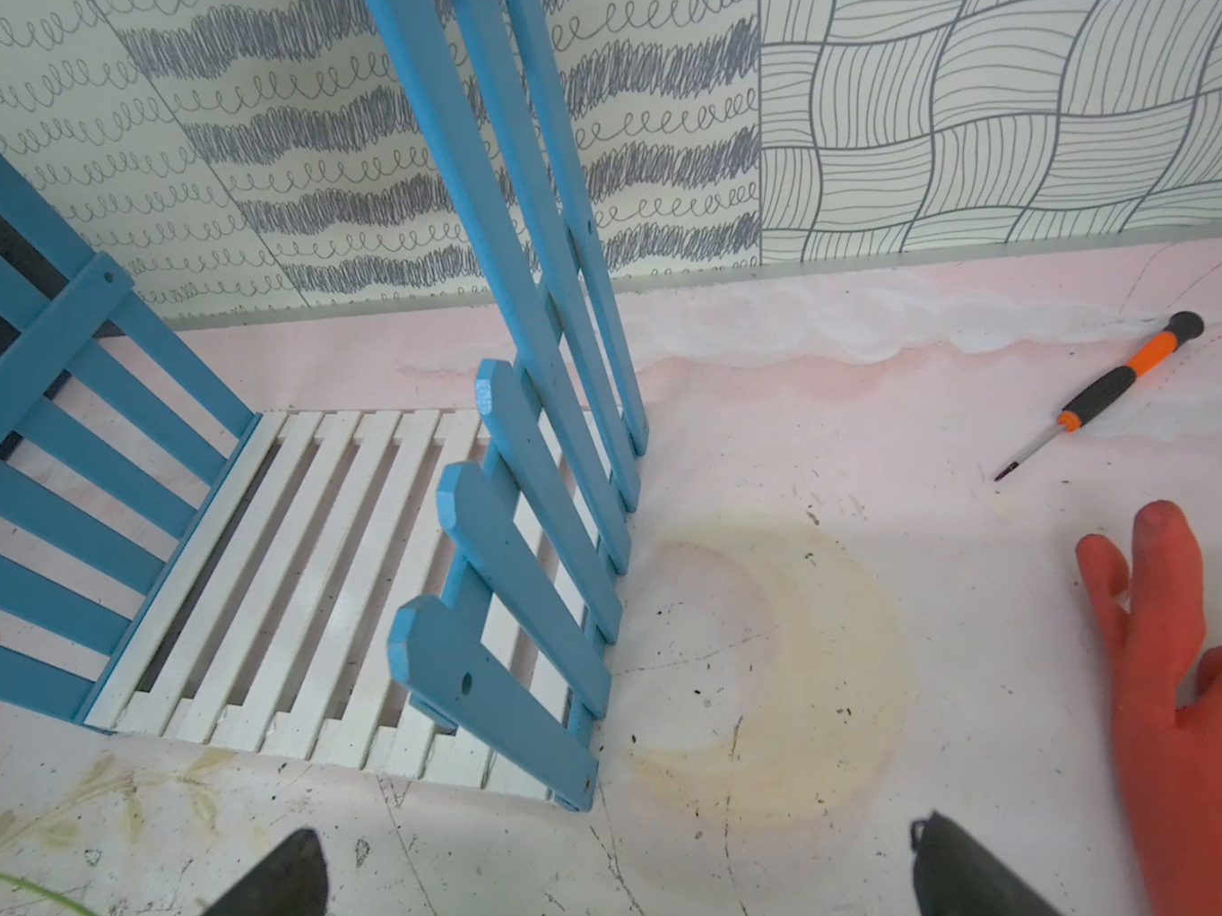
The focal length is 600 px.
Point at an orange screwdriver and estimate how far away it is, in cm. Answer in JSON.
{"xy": [1185, 326], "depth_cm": 31.9}
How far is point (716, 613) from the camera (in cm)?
30.6
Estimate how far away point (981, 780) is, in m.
0.245
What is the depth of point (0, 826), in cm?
32.6
